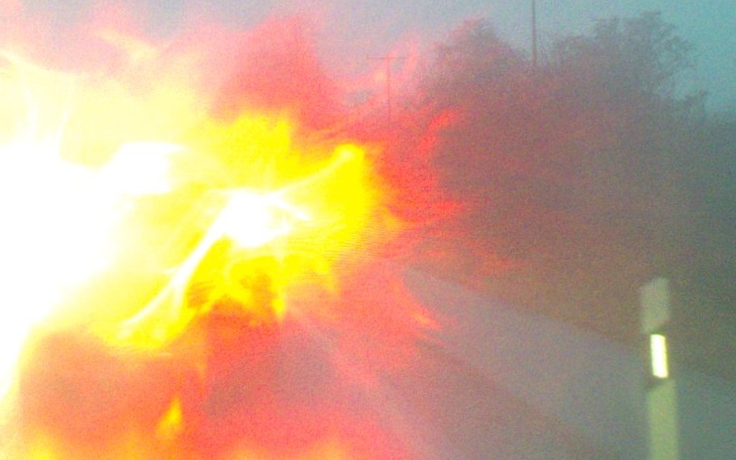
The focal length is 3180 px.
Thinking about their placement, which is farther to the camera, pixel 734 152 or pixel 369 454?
pixel 734 152

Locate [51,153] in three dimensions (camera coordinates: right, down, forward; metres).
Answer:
(-2.01, -0.48, 20.12)

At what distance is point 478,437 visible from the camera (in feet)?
61.6

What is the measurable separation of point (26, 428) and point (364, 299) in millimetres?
2326

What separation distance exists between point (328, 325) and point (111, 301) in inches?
55.0

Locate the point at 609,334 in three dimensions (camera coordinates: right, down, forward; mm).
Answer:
(1062, 457, 14039)

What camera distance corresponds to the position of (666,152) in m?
44.5

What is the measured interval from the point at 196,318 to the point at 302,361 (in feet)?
2.45

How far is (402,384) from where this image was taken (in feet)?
74.5

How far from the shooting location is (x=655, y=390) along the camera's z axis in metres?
13.9

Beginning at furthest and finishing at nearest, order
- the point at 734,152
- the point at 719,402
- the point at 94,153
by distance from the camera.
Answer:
the point at 734,152, the point at 94,153, the point at 719,402

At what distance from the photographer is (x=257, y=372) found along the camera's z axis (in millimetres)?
20425

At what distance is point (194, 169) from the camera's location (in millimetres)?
20397

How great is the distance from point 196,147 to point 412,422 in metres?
2.27

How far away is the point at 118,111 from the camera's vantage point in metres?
20.5

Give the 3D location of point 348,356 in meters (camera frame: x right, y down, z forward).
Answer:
(-0.13, 0.81, 20.46)

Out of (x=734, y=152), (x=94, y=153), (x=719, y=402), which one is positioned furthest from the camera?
(x=734, y=152)

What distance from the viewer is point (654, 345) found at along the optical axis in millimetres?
13927

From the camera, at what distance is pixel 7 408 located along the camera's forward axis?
20.2 m

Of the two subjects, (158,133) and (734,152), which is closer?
(158,133)

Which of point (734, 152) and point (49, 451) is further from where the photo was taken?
point (734, 152)

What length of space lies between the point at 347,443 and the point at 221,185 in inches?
71.8

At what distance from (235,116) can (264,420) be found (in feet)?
6.38
